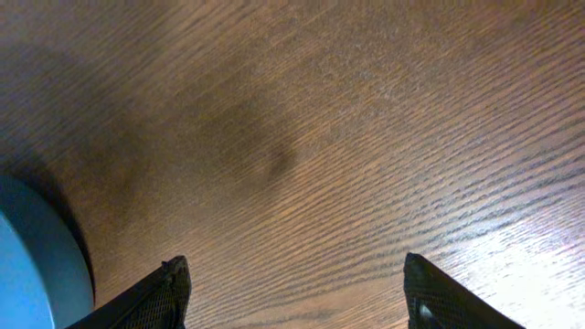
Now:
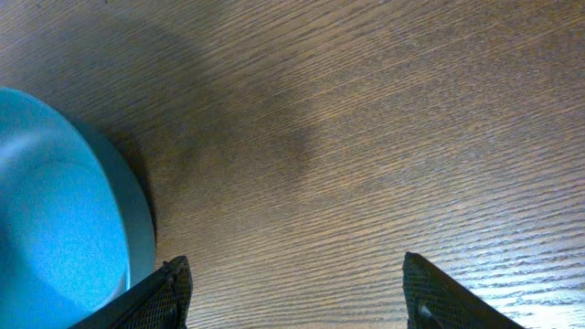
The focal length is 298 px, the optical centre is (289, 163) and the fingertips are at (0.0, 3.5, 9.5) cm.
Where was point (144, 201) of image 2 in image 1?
[73, 244]
